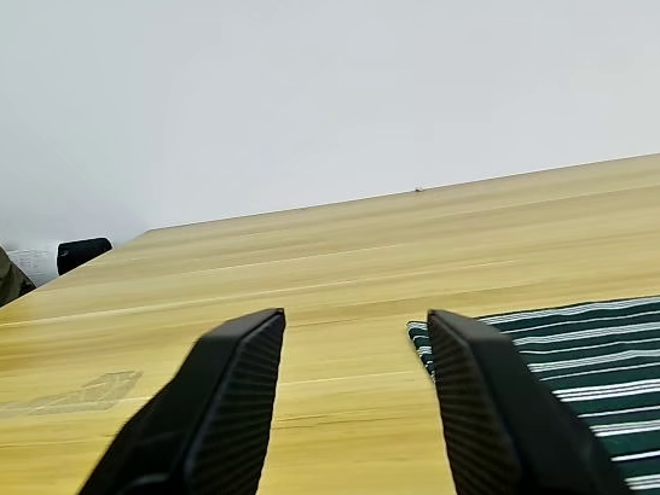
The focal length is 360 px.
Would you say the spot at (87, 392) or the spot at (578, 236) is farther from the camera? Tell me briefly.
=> The spot at (578, 236).
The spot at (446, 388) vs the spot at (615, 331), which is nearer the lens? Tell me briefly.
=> Should be the spot at (446, 388).
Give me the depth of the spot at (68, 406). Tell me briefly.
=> Looks like 314mm.
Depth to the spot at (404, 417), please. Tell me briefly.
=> Estimated at 240mm.
